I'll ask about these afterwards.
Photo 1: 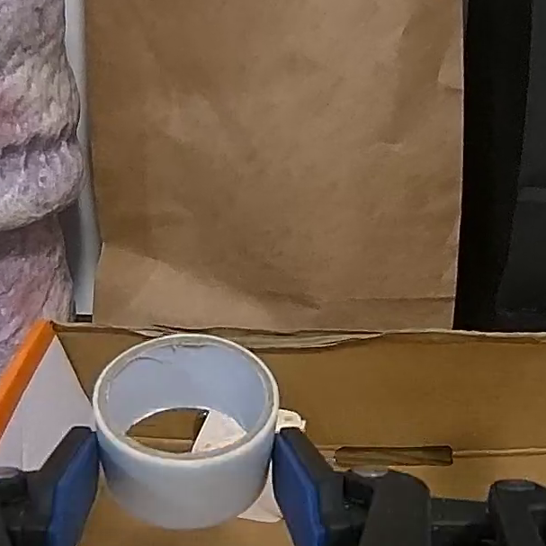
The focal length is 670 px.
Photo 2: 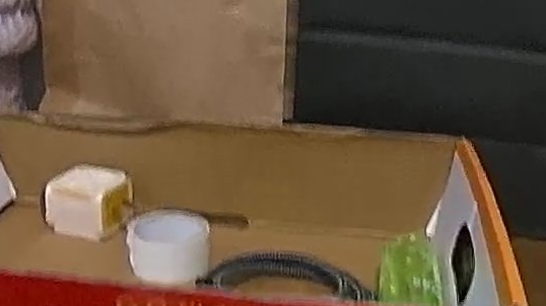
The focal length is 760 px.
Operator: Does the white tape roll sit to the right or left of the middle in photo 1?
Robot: left
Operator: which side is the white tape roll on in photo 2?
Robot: left
